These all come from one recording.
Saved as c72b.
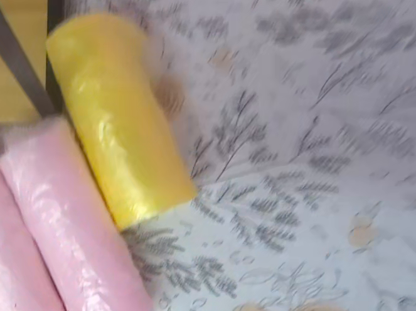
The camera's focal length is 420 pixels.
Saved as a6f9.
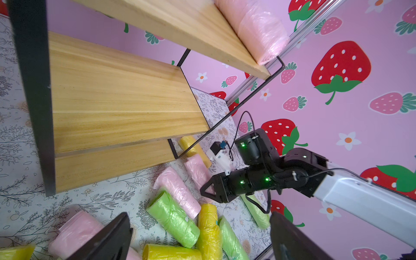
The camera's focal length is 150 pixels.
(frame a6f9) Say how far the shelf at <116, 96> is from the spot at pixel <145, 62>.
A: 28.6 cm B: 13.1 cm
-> B: 13.1 cm
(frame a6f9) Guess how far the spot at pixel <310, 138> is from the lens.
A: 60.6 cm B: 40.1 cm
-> A: 60.6 cm
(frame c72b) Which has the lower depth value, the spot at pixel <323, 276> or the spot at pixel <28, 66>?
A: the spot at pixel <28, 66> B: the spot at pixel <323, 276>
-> A: the spot at pixel <28, 66>
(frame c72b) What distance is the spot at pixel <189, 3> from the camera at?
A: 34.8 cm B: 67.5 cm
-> A: 34.8 cm
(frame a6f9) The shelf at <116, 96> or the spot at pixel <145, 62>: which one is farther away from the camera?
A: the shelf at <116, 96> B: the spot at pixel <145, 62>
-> B: the spot at pixel <145, 62>
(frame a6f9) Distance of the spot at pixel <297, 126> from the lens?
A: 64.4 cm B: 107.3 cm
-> A: 64.4 cm
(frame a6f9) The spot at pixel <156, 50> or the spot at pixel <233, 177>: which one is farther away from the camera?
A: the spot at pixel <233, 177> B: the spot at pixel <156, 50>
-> B: the spot at pixel <156, 50>
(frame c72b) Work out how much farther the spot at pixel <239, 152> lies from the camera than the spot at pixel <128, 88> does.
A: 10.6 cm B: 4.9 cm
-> B: 4.9 cm
